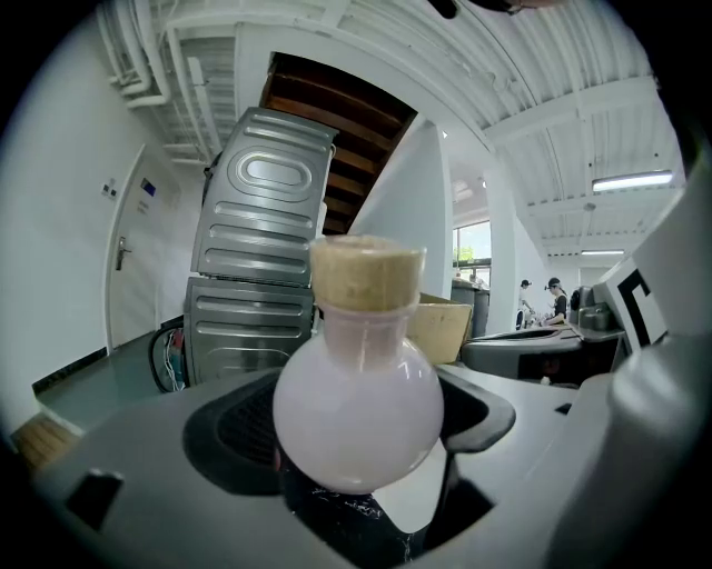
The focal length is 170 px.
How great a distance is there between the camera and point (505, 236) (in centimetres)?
126.9

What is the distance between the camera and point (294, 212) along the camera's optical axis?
63.1 cm

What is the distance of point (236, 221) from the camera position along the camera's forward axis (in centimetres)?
52.9

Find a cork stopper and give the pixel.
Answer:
(366, 271)

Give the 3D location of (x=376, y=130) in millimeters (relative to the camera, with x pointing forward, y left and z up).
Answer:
(1264, -191, 1490)

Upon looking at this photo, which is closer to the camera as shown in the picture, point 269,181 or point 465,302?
point 269,181

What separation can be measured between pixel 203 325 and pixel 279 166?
70.2cm

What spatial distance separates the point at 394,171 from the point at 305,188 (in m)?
1.340

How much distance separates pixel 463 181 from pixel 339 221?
1984 millimetres

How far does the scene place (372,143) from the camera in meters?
1.293

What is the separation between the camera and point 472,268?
4.053 m

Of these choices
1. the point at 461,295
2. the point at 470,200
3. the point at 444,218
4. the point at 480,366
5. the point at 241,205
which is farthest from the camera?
the point at 470,200

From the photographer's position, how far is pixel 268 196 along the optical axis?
577 mm

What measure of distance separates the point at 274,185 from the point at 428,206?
1054 millimetres

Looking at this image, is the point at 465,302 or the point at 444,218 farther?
the point at 465,302

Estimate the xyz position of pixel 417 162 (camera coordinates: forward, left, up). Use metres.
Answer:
(1.243, -0.540, 1.089)

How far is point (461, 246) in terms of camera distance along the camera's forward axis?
4262mm

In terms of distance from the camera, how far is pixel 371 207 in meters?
1.935
